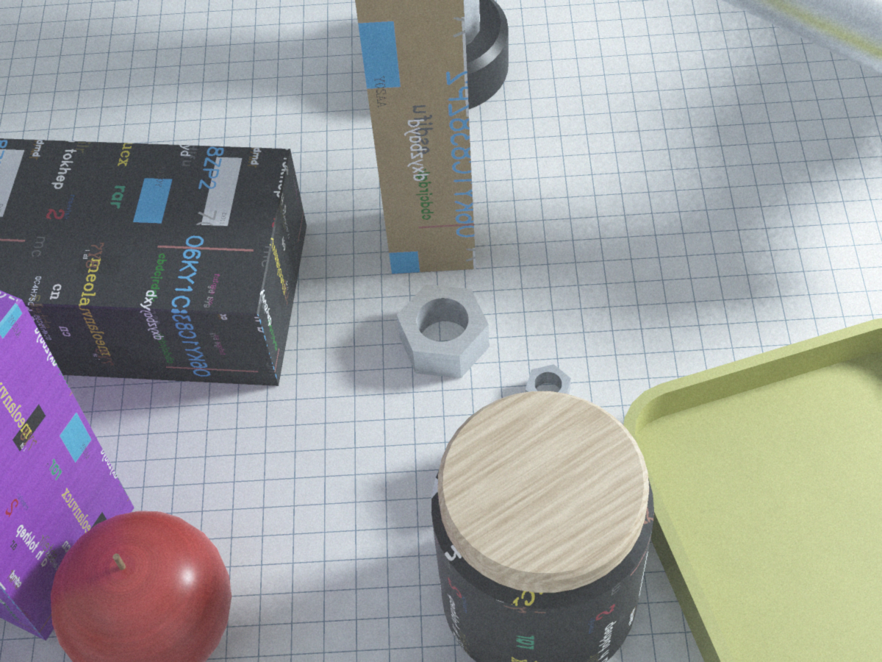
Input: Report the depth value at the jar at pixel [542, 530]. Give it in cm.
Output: 49.0
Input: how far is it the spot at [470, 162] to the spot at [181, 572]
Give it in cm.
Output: 22.2
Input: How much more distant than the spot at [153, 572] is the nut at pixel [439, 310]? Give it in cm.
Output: 12.9
